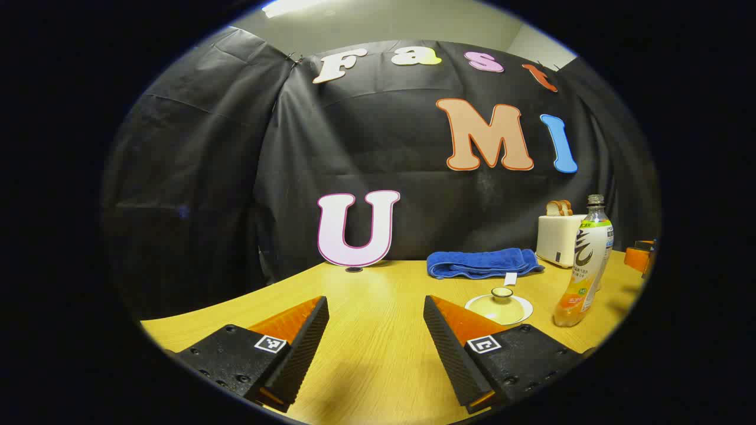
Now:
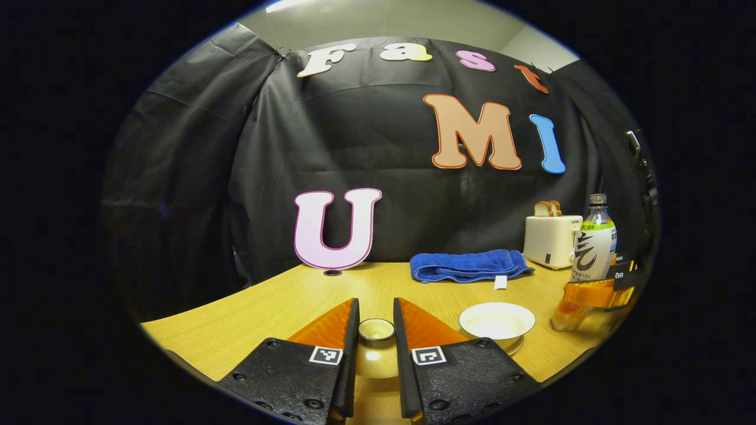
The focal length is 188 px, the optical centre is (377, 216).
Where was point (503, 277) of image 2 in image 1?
[513, 274]
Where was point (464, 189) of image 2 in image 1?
[478, 190]
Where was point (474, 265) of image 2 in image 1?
[487, 263]
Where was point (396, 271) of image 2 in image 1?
[413, 269]
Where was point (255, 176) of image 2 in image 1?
[279, 180]
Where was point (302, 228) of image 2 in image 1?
[325, 228]
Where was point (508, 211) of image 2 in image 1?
[522, 211]
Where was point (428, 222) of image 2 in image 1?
[444, 222]
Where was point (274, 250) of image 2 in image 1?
[298, 249]
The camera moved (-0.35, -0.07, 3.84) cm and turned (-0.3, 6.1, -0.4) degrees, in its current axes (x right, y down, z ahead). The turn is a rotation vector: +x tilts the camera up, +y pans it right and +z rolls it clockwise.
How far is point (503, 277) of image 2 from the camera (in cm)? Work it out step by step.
Same point in image 1: (513, 274)
Lens distortion: too large to triangulate
Depth by eye ≈ 37.2 cm
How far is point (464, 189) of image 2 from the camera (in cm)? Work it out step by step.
Same point in image 1: (478, 190)
Lens distortion: too large to triangulate
Depth by eye ≈ 60.2 cm
